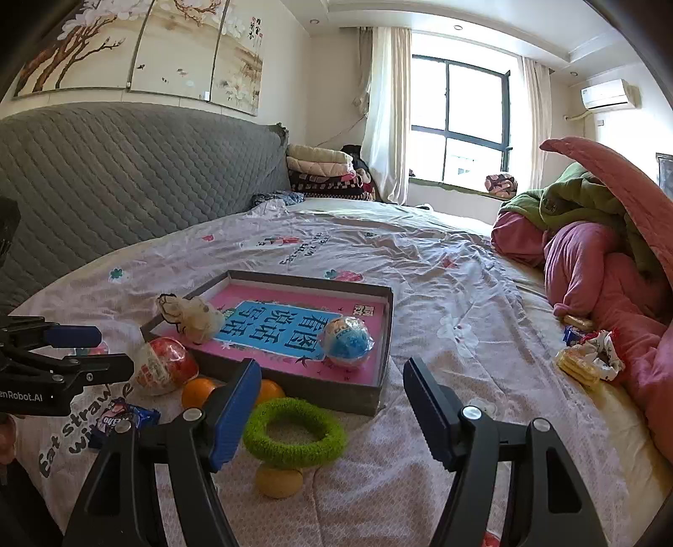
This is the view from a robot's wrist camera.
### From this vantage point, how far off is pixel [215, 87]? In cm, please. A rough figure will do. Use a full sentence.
Along the camera's viewing axis, pixel [215, 87] is 108 cm out.

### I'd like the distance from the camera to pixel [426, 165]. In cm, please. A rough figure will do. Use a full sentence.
Measured from the camera, pixel [426, 165] is 295 cm away.

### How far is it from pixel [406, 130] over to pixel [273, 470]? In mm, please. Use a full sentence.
Pixel [406, 130] and pixel [273, 470] sit about 2862 mm from each other.

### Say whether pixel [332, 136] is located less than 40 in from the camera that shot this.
No

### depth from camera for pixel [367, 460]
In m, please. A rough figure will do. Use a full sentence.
The distance from the camera to pixel [367, 460] is 0.17 m.

